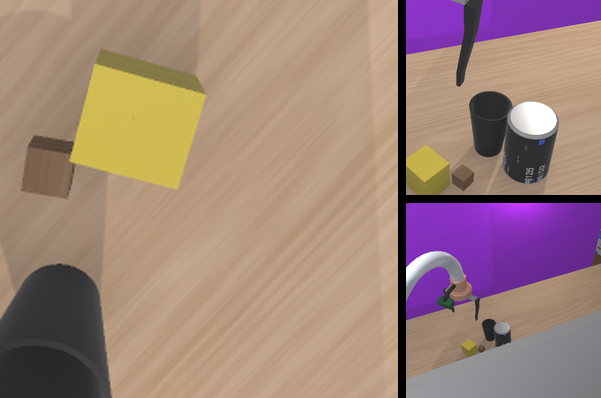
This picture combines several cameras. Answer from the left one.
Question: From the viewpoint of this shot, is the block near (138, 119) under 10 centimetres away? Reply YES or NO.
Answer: NO

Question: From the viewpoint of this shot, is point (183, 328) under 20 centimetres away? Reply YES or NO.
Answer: NO

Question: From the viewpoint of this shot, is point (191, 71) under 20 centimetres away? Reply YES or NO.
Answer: NO

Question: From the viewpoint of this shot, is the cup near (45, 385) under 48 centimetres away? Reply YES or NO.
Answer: YES

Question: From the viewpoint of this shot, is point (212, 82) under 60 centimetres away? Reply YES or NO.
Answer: YES

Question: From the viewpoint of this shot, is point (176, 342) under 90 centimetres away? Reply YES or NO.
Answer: YES

